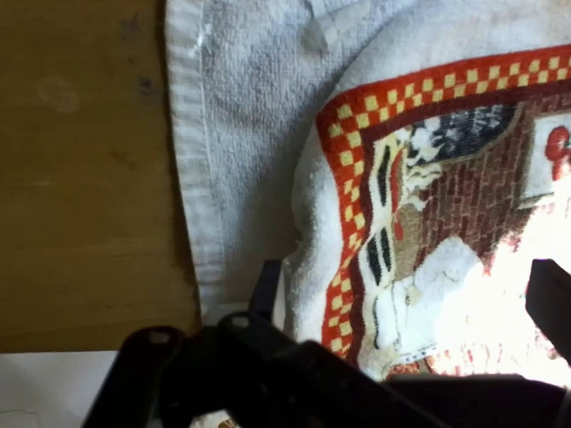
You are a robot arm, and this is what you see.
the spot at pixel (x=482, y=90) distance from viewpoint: 0.234 m
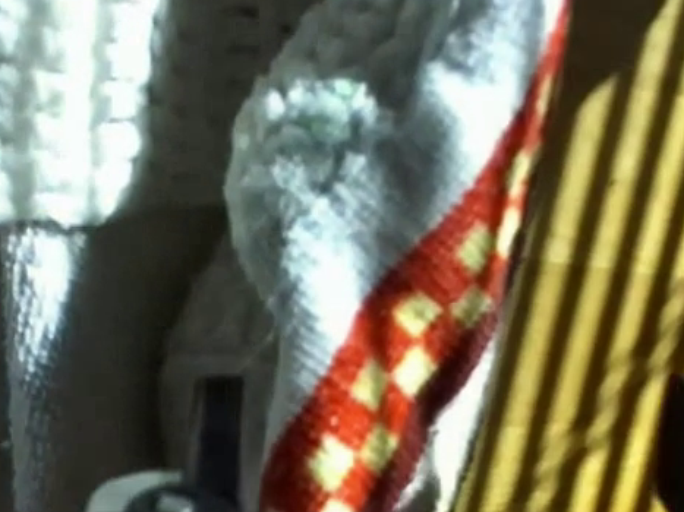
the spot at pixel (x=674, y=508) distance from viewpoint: 0.162 m
